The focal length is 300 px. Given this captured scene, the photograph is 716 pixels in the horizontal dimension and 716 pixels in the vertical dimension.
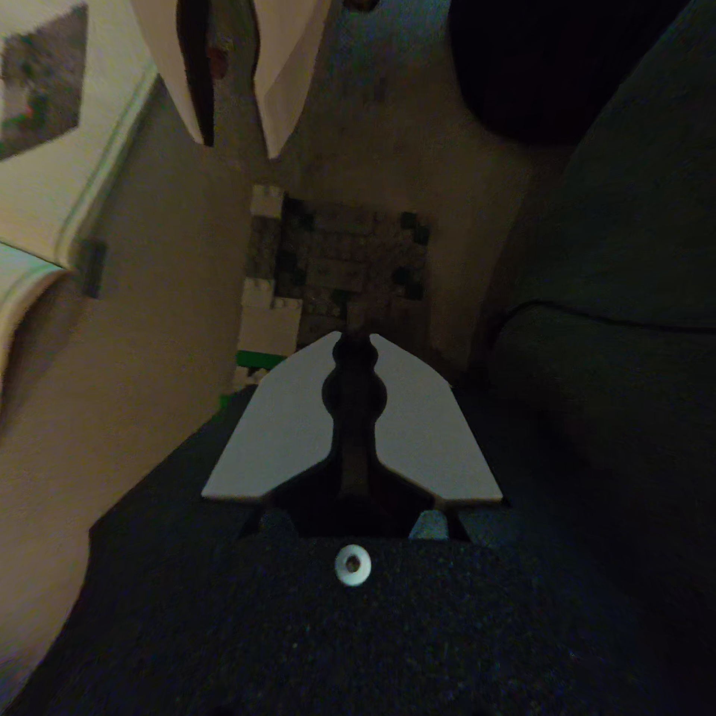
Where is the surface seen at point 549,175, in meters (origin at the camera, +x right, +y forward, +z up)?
(0.110, 0.172, 0.104)

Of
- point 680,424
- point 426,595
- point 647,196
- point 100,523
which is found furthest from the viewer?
point 100,523

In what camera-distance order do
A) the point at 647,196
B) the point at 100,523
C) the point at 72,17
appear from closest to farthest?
1. the point at 647,196
2. the point at 100,523
3. the point at 72,17

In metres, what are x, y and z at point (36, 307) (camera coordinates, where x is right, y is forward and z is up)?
(-0.190, 0.178, 0.030)

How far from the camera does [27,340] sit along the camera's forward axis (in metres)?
0.177

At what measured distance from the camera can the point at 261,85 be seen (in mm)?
105

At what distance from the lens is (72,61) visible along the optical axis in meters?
0.185

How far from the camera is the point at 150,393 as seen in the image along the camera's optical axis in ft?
0.566

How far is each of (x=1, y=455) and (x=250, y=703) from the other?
0.236m

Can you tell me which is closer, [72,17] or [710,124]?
[710,124]

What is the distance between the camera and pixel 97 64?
0.184 m

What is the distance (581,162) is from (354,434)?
6.31 inches

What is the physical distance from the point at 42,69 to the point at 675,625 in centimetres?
37.4

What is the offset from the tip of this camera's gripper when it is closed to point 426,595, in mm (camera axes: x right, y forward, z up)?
(12, -98, -46)

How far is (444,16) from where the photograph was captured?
0.181 metres

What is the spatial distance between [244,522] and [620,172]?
0.511ft

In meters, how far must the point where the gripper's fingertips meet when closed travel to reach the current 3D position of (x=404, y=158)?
0.116

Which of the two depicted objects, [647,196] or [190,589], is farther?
[647,196]

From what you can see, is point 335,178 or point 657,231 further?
point 335,178

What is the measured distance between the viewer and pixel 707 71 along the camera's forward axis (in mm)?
86

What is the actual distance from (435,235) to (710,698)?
18.0 centimetres

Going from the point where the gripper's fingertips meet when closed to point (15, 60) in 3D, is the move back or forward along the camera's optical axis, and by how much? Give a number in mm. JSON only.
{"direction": "forward", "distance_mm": 43}

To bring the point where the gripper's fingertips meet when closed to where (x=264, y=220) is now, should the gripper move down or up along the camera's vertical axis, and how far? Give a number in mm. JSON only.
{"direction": "up", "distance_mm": 69}

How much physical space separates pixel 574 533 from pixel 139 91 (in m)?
0.290

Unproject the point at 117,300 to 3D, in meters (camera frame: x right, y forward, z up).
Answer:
(-0.141, 0.177, 0.034)

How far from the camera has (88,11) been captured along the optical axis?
18.7 centimetres

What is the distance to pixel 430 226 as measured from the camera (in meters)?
0.173
